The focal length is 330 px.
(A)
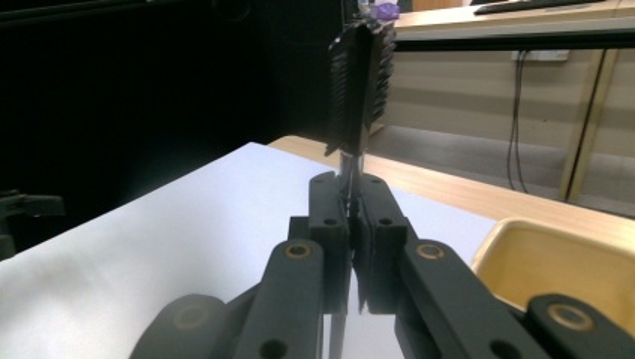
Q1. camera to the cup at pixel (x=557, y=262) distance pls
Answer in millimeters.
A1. About 213 mm.

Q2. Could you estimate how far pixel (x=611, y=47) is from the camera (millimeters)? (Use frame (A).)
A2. Somewhere near 775 mm.

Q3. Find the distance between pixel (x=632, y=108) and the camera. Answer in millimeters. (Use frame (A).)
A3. Around 1092 mm.

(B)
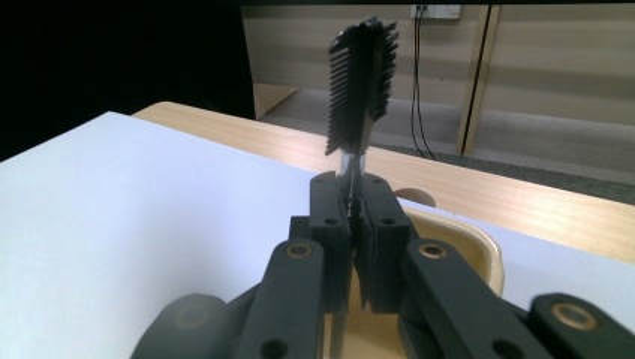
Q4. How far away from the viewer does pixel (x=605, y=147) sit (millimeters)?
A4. Close to 1306 mm.

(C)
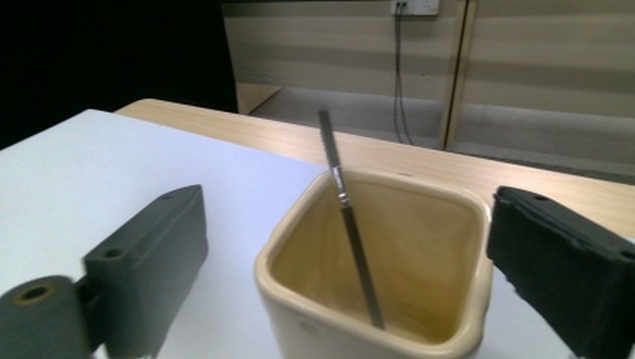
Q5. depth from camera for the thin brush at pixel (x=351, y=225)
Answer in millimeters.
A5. 159 mm, roughly.

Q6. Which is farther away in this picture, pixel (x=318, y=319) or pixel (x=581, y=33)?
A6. I think pixel (x=581, y=33).

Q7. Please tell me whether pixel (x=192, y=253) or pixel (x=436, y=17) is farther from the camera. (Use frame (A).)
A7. pixel (x=436, y=17)

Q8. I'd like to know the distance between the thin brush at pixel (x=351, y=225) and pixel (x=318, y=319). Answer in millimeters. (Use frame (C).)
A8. That's roughly 60 mm.

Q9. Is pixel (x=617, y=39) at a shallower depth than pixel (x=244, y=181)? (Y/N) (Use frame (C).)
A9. N

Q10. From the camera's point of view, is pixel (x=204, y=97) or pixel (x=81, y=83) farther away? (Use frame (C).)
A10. Looks like pixel (x=204, y=97).

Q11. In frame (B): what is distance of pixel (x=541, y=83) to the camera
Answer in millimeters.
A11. Maybe 1171 mm.

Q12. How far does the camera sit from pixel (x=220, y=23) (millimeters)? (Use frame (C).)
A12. 1235 mm, roughly.

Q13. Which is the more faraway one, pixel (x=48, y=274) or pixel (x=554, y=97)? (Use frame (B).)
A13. The more distant is pixel (x=554, y=97).

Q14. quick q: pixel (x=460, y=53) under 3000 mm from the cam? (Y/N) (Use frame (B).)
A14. Y

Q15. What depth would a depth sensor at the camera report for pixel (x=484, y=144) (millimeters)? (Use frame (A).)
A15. 1519 mm, roughly.

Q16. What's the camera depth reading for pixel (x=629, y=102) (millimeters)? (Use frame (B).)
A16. Approximately 1086 mm.

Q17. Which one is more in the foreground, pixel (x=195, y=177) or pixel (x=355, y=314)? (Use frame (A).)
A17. Should be pixel (x=355, y=314).

